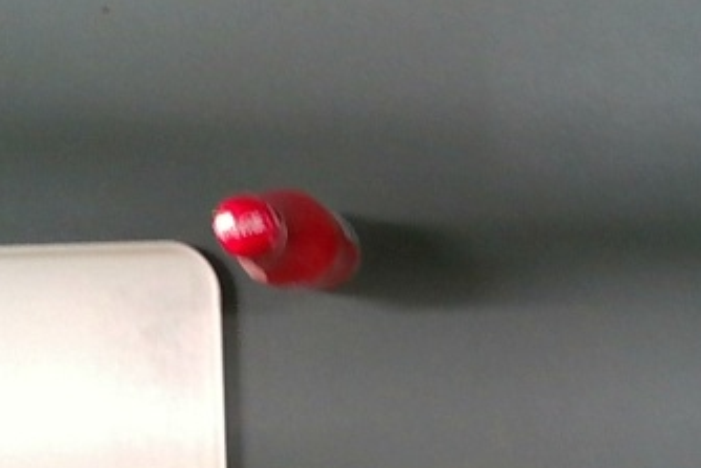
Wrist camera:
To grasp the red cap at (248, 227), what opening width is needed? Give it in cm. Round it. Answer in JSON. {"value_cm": 3}
